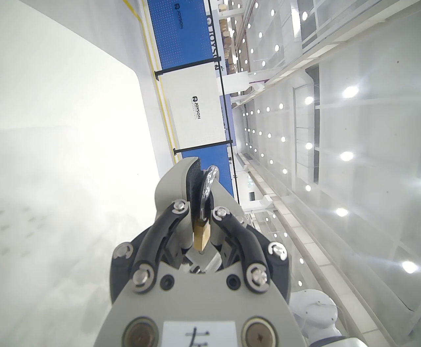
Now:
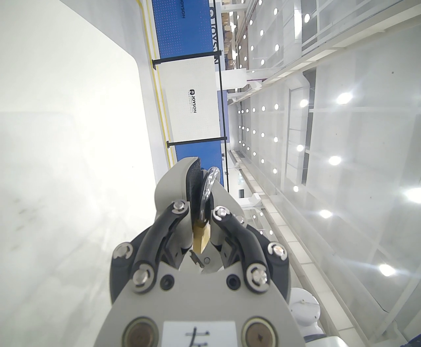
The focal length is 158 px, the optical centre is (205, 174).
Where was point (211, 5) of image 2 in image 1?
[208, 13]
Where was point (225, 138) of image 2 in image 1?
[230, 141]
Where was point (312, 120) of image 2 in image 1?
[319, 116]
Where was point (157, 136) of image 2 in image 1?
[163, 145]
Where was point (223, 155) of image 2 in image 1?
[230, 158]
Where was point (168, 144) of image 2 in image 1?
[175, 151]
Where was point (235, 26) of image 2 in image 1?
[233, 31]
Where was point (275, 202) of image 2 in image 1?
[287, 203]
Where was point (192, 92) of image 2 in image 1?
[195, 99]
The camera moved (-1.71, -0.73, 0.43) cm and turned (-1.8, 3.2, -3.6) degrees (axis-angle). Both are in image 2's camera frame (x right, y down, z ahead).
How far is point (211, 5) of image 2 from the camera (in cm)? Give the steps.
In image 1: (208, 13)
Lens distortion: too large to triangulate
Depth by eye ~ 206.6 cm
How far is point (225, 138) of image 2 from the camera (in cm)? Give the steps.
In image 1: (230, 141)
Lens distortion: small
Without the rotation = (230, 141) rotated by (1.8, -3.2, 3.6) degrees = (223, 137)
Disparity in x = 223 - 225 = -2 px, too small to triangulate
Depth by eye ~ 282.5 cm
